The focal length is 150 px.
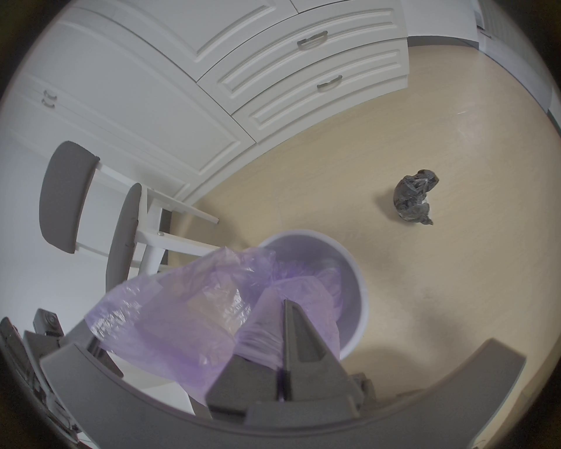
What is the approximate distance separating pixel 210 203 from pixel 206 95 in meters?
0.581

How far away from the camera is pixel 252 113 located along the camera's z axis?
0.517 meters

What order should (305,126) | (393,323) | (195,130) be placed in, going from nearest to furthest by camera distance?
(393,323) < (195,130) < (305,126)

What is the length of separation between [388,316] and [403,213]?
10.60 inches

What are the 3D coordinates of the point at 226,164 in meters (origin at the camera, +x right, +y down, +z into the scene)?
(-0.289, -0.317, 0.741)

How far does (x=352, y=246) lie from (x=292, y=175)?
1.179ft

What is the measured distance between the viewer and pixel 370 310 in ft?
1.115

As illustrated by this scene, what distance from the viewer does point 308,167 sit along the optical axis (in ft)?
1.882

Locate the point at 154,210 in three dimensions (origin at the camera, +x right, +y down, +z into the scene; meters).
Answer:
(-1.030, -0.121, 1.006)

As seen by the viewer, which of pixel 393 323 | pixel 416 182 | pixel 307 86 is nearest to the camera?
pixel 416 182

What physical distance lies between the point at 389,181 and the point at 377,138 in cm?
19.3

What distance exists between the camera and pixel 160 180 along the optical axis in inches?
27.11

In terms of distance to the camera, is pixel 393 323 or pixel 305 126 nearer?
pixel 393 323

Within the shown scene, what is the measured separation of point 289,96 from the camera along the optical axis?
47.8 centimetres

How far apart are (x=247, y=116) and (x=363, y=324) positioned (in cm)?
71.5

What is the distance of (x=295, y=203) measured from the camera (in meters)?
0.556

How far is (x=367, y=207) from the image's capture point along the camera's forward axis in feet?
1.388

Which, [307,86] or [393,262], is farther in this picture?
[307,86]

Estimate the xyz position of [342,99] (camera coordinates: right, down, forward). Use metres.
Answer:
(0.266, -0.541, 0.511)

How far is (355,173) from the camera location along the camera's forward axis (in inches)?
18.50

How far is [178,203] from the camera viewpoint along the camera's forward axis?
1.860 feet

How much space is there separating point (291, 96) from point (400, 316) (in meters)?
0.804

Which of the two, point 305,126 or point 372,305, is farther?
point 305,126
